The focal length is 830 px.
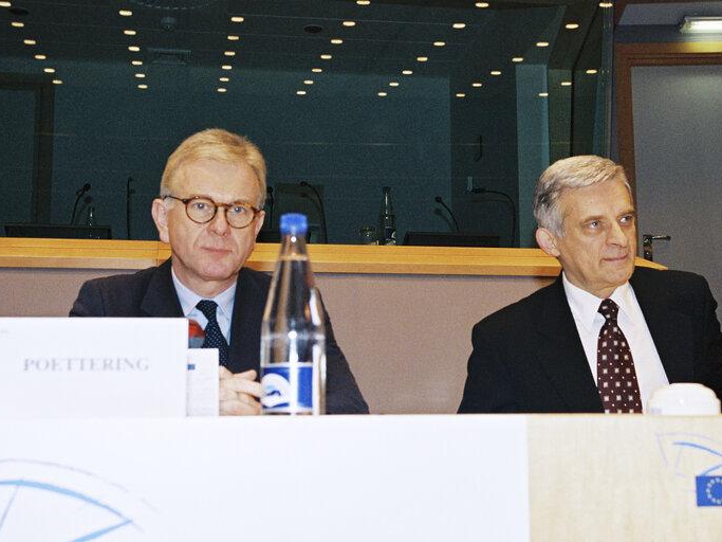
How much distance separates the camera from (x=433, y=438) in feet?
2.25

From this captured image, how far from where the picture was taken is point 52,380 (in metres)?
0.73

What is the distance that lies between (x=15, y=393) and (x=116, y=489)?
14 centimetres

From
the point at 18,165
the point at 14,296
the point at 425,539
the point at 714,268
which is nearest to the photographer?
the point at 425,539

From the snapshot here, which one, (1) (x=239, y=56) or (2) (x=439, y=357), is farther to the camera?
(1) (x=239, y=56)

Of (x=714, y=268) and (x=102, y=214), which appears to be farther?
(x=714, y=268)

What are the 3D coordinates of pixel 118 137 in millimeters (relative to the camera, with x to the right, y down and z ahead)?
(-1205, -666, 4166)

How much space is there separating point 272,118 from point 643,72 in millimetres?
2271

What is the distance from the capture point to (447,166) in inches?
170

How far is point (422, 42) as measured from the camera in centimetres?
438

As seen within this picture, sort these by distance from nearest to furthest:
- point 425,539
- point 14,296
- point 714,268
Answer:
1. point 425,539
2. point 14,296
3. point 714,268

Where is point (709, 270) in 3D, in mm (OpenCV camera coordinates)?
(2049, -3, 4846)

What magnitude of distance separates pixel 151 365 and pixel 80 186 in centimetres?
358

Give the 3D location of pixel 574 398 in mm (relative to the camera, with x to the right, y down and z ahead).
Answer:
(409, 244, 1584)

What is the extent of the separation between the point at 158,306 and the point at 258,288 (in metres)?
0.20

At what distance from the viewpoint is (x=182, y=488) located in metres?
0.67

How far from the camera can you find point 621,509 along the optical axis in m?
0.70

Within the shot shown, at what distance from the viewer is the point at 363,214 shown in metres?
4.17

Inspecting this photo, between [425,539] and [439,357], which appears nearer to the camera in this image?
[425,539]

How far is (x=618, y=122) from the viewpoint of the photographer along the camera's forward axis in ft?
15.9

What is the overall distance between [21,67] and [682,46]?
12.1ft

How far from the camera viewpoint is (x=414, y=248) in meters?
2.79

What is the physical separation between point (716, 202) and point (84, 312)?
13.9 ft
